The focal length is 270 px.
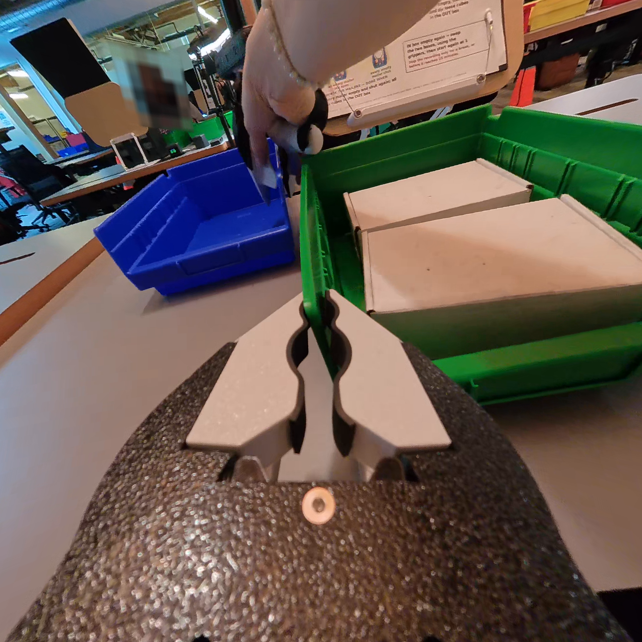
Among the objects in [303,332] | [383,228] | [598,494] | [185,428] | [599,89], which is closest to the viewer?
[185,428]

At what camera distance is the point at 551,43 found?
144.0 cm

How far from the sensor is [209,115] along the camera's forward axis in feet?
5.308

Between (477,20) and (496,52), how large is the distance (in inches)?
2.08

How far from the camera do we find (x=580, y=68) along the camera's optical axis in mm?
3595

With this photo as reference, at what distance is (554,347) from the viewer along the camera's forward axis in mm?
124

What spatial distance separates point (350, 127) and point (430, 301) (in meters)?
0.428

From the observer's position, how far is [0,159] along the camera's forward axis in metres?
3.102

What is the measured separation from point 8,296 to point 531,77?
404.9 cm

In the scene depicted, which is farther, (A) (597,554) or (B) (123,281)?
(B) (123,281)

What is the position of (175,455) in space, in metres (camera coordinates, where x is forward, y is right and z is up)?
(0.062, -0.033, -0.031)

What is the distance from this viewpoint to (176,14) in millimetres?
4824

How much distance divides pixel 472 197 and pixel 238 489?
0.275 m

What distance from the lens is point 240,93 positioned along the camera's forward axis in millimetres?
296

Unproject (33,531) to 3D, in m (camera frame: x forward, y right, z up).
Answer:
(0.175, -0.186, -0.137)

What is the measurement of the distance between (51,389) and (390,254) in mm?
359

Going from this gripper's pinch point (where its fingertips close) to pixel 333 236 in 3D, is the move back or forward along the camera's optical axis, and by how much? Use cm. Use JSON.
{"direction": "forward", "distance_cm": 20.1}

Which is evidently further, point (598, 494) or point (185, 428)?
point (598, 494)

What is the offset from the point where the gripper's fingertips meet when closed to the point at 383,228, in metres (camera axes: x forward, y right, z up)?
(0.085, 0.055, 0.067)

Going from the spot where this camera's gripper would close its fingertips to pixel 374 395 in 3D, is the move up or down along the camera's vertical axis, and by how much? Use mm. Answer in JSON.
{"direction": "down", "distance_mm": 36}

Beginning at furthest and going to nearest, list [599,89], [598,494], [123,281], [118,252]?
1. [599,89]
2. [123,281]
3. [118,252]
4. [598,494]

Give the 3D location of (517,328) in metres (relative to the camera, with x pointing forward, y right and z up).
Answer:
(0.156, 0.114, -0.004)

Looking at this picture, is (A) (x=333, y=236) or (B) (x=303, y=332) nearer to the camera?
(B) (x=303, y=332)

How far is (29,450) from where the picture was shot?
0.737 feet

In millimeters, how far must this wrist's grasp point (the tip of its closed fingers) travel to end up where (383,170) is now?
250

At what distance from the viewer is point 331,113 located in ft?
1.447

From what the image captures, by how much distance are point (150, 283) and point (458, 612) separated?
38.5cm
